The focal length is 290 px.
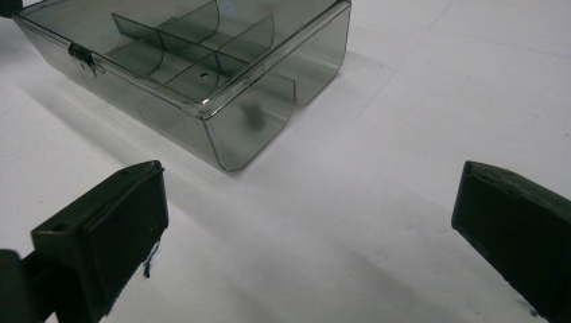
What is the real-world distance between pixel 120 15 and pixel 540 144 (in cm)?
30.5

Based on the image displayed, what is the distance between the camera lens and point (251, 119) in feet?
0.457

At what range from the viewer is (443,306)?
10.9 centimetres

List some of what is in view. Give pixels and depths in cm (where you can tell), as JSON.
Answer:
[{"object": "smoky clear compartment box", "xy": [204, 69]}, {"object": "white table", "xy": [419, 101], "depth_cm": 18.1}]

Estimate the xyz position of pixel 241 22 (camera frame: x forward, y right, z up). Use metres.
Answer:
(0.238, -0.035, 0.113)

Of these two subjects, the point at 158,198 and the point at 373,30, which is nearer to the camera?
the point at 158,198

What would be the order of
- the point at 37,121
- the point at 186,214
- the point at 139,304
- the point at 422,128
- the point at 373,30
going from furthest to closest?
the point at 373,30 > the point at 37,121 > the point at 422,128 > the point at 186,214 > the point at 139,304

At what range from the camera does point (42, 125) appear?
0.189 metres

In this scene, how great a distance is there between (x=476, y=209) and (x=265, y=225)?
0.274ft

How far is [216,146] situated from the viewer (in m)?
0.127

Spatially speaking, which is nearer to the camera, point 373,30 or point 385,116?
point 385,116

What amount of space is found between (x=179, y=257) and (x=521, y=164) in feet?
0.562

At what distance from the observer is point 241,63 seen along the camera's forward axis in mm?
183

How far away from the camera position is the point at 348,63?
212 millimetres

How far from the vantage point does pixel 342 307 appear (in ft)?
0.362

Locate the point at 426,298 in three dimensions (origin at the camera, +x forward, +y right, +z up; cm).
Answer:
(11.1, 5.4, -5.2)

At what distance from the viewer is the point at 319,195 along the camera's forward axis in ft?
0.467

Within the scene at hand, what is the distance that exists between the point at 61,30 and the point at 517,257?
282 mm
